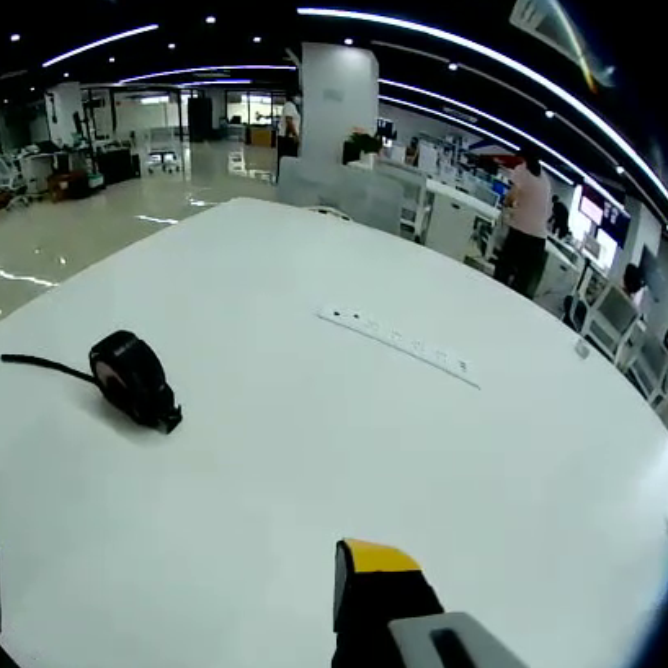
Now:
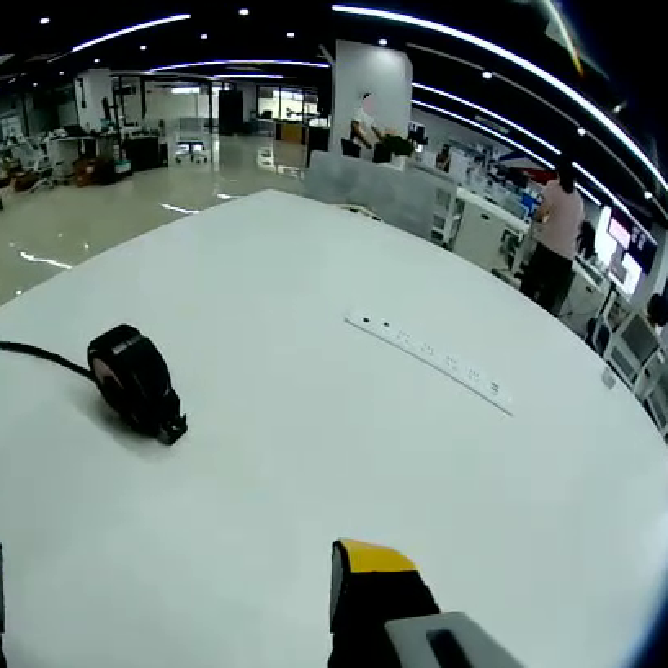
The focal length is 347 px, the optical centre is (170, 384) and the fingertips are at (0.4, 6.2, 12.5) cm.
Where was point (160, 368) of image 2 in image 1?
[155, 366]
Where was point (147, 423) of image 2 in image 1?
[147, 416]
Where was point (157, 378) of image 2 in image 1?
[153, 375]
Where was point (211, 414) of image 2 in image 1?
[204, 409]
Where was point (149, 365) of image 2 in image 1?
[145, 364]
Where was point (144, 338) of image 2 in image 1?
[140, 341]
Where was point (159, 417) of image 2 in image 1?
[156, 410]
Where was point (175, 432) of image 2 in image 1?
[172, 422]
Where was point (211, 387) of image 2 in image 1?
[202, 386]
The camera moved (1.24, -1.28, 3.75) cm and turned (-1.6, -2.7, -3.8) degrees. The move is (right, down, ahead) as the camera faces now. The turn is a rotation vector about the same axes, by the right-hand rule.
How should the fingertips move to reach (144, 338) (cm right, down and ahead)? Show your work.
In image 1: (140, 341)
Lens distortion: small
With the camera's turn undone = (140, 341) rotated by (1.6, 2.7, 3.8) degrees = (160, 330)
Shift in x = 160 - 144 = 16 px
Pixels from centre = 160 - 170 = -10 px
Depth = (focal length × move right - pixels from centre × move ahead) / shift = (347 × 1.24 - (-10) × 3.75) / 16 = (430.28 - (-37.5)) / 16 = 467.78 / 16 = 29.2 cm
Right of the camera = (x - centre x) × depth / focal length = (144 - 170) × 29.2 / 347 = -2.2 cm
Down from the camera = (y - centre y) × depth / focal length = (338 - 384) × 29.2 / 347 = -3.9 cm
From the fingertips = (right, down, depth) - fingertips = (-2.2, -3.9, 29.2) - (0.4, 6.2, 12.5) = (-2.6, -10.1, 16.7) cm
Between the fingers? no
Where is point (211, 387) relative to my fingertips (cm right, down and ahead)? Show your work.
In image 1: (202, 386)
Lens distortion: small
With the camera's turn undone = (202, 386) rotated by (1.6, 2.7, 3.8) degrees = (219, 379)
Shift in x = 219 - 211 = 8 px, too small to triangulate
Estimated depth ≈ 35.7 cm
Right of the camera = (x - centre x) × depth / focal length = (211 - 170) × 35.7 / 347 = 4.2 cm
Down from the camera = (y - centre y) × depth / focal length = (387 - 384) × 35.7 / 347 = 0.3 cm
From the fingertips = (right, down, depth) - fingertips = (4.2, 0.3, 35.7) - (0.4, 6.2, 12.5) = (3.8, -5.9, 23.2) cm
Between the fingers? no
